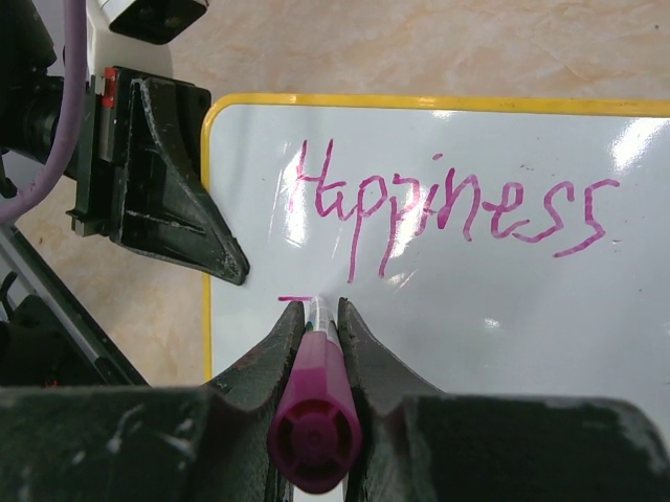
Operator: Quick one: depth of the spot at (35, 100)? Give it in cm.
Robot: approximately 24.7 cm
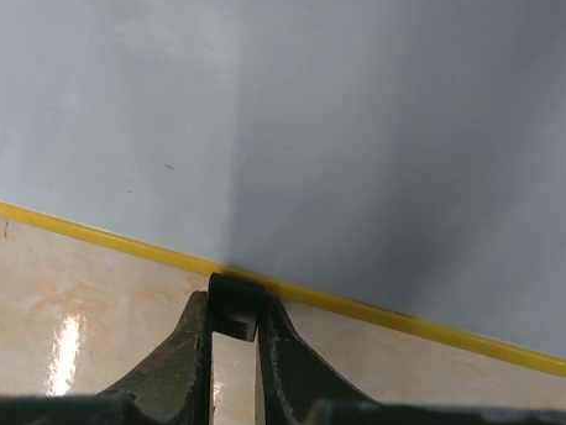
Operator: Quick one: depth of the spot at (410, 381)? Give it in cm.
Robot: approximately 14.8 cm
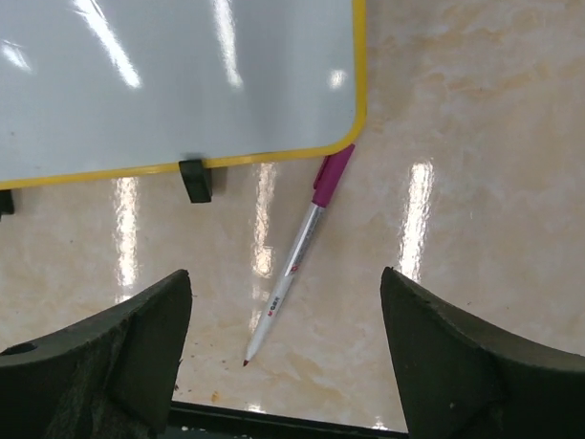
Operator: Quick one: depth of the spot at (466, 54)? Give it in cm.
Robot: approximately 22.7 cm
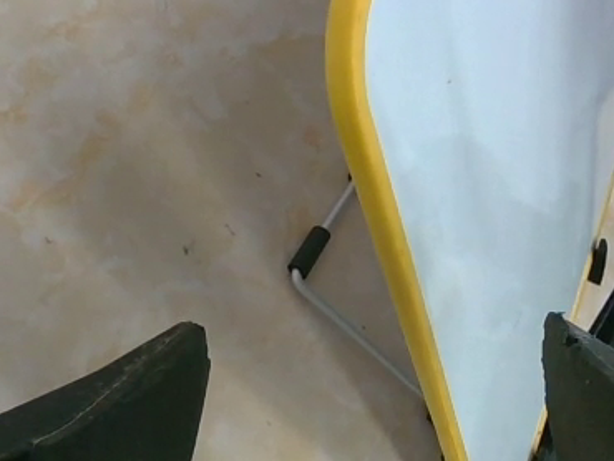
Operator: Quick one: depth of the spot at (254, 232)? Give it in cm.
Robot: approximately 30.2 cm
